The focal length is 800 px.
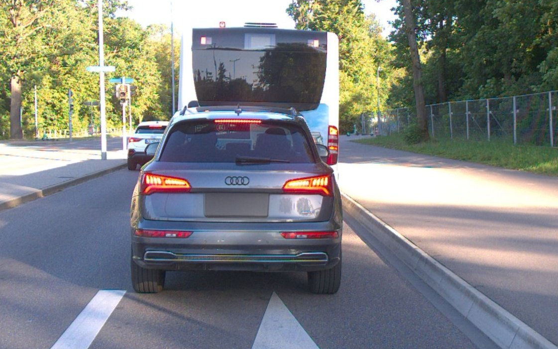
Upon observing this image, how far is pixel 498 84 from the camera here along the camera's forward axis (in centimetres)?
3649

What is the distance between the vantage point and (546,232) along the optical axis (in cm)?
964

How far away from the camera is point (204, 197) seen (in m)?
6.61

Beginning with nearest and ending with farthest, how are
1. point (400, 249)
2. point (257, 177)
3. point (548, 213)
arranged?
point (257, 177)
point (400, 249)
point (548, 213)

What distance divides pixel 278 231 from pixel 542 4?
81.4 ft

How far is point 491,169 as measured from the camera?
20.7 metres

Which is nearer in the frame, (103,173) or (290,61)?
(290,61)

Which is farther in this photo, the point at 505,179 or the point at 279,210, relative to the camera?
the point at 505,179

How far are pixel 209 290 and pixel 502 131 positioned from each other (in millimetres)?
31934

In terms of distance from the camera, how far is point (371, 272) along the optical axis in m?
8.41

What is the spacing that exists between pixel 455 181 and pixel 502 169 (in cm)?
371

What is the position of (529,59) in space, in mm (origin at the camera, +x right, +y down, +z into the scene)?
(11304, -4929, 36204)

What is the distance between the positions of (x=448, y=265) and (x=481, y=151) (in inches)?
770

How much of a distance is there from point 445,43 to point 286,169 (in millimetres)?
41594

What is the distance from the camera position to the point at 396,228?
1037 cm

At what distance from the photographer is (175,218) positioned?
658cm

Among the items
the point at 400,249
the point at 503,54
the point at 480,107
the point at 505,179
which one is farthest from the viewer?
the point at 480,107

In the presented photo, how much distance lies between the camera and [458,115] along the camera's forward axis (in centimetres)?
4073

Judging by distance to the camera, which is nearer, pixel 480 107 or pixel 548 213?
pixel 548 213

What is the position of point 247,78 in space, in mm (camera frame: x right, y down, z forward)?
(-482, -1406, 12261)

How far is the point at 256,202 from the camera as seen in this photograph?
21.7 ft

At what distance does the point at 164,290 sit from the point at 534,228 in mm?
5102

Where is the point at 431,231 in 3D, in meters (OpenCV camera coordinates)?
(1.88, 0.67, 9.99)
